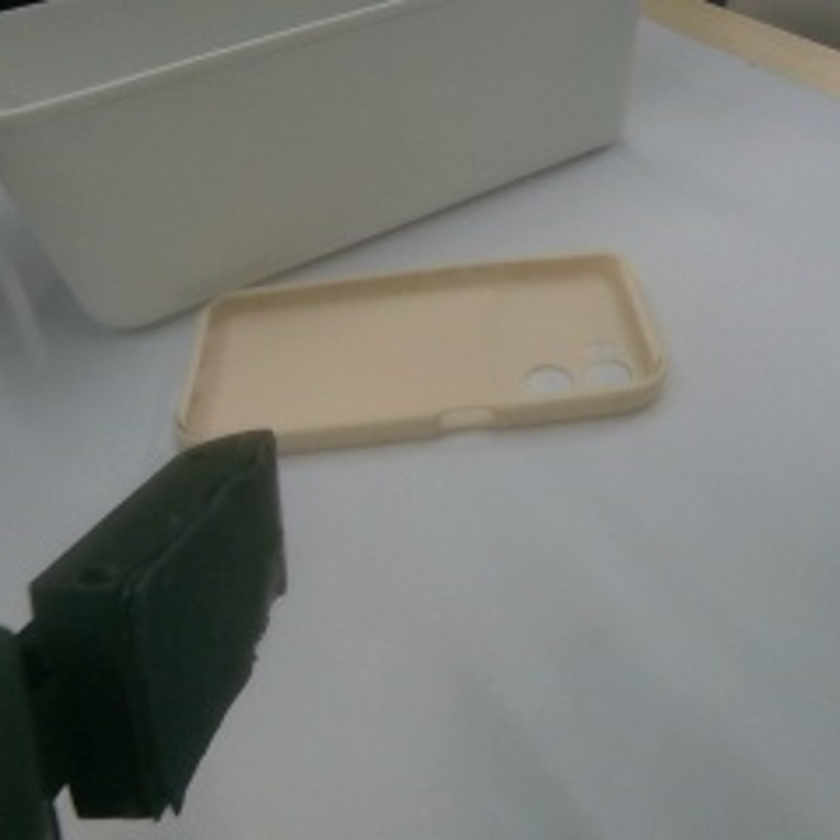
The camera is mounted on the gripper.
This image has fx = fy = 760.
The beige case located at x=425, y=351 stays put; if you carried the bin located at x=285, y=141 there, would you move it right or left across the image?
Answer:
right
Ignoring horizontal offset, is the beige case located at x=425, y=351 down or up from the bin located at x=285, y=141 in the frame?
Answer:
down
